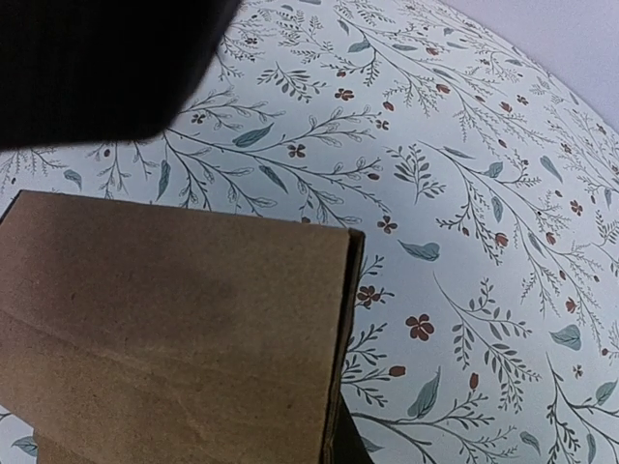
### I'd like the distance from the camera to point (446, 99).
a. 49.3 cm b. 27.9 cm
b

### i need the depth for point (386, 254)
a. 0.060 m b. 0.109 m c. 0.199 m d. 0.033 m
c

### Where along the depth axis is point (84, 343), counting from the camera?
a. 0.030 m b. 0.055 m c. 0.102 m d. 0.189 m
b

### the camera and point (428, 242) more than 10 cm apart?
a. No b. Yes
b

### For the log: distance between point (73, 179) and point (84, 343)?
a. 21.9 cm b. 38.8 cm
a

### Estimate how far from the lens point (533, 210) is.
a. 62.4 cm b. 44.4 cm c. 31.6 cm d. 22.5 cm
d

